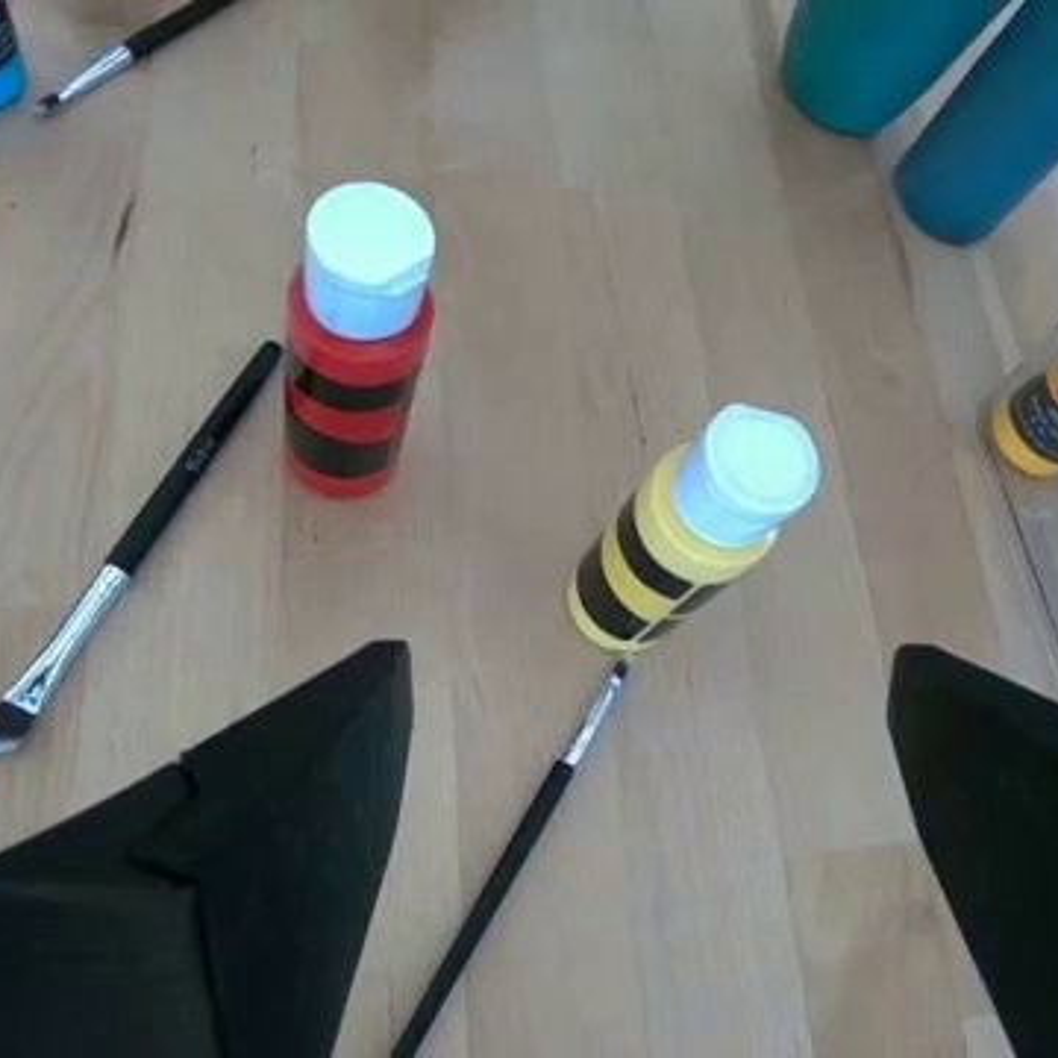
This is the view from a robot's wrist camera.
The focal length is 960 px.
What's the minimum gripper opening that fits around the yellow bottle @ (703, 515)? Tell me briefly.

The real width of the yellow bottle @ (703, 515) is roughly 31 mm.

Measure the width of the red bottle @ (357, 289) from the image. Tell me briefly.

The red bottle @ (357, 289) is roughly 31 mm across.

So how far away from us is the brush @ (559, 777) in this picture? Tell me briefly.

Relative to the camera, the brush @ (559, 777) sits at a depth of 261 mm.

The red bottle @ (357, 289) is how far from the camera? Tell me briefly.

The red bottle @ (357, 289) appears at a camera distance of 198 mm.

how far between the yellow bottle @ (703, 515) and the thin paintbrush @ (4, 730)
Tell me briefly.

The straight-line distance between the yellow bottle @ (703, 515) and the thin paintbrush @ (4, 730) is 173 mm.

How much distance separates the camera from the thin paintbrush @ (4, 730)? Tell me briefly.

The thin paintbrush @ (4, 730) has a depth from the camera of 226 mm.

